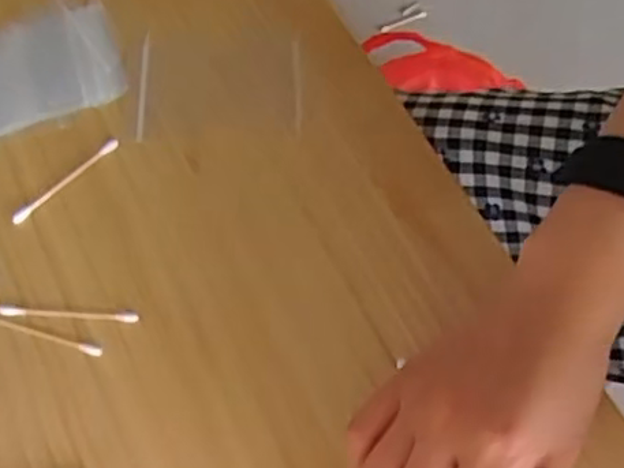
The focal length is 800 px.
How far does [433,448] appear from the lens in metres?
0.324

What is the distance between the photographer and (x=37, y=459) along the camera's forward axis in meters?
0.379

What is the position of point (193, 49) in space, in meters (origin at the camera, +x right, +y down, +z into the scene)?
(-0.073, -0.112, 0.489)

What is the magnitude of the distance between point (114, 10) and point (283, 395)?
27.1 cm

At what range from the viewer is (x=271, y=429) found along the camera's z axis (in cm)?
38.4

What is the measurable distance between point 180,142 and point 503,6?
1.230m

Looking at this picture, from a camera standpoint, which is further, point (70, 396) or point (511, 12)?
point (511, 12)

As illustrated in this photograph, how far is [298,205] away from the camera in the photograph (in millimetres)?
446

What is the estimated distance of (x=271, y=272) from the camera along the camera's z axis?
0.427 metres

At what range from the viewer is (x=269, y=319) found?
412mm

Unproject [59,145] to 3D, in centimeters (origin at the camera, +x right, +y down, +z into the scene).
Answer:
(-14.6, -5.1, 46.0)

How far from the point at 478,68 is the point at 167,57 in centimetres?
42.5

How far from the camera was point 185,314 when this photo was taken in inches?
16.28

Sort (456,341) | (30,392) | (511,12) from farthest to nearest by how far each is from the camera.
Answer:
(511,12) > (30,392) > (456,341)

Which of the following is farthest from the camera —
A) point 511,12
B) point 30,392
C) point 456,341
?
point 511,12

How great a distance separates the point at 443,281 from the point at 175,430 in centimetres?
15.4

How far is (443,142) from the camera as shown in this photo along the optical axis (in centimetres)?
48.2

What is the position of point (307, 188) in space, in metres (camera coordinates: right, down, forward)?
(-0.002, -0.025, 0.450)

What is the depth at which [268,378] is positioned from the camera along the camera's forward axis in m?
0.397

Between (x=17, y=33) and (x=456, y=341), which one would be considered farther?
(x=17, y=33)

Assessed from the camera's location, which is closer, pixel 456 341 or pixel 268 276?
pixel 456 341

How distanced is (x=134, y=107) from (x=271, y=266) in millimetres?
132

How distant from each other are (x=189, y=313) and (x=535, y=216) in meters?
0.208
